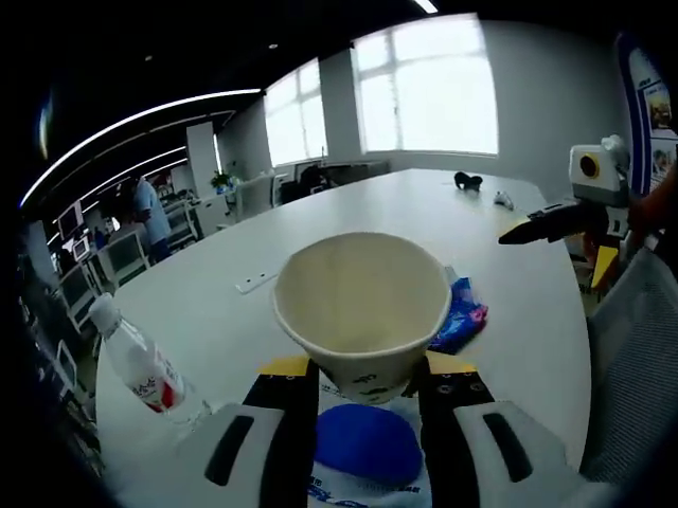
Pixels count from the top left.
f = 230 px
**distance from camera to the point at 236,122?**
13.7 ft.

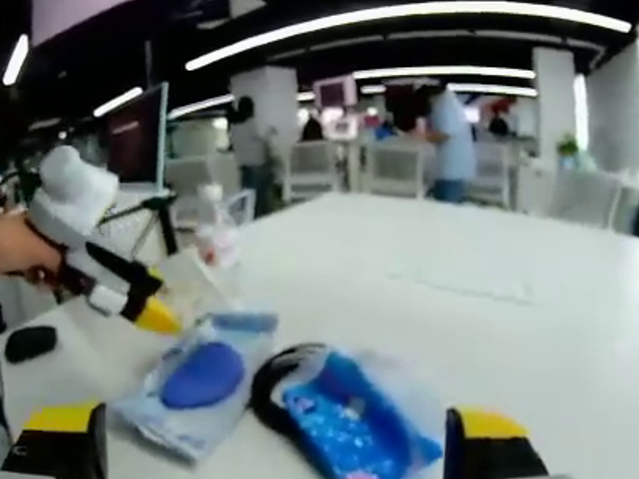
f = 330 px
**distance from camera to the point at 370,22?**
14.6 ft.

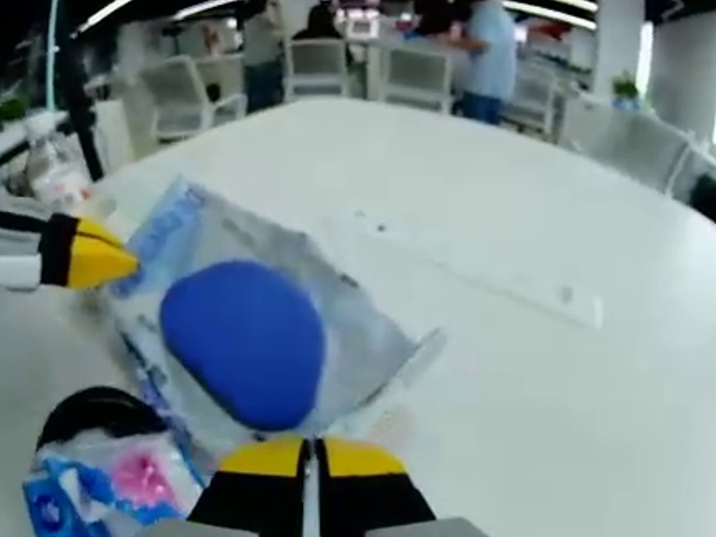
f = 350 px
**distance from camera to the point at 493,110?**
6.8 ft.

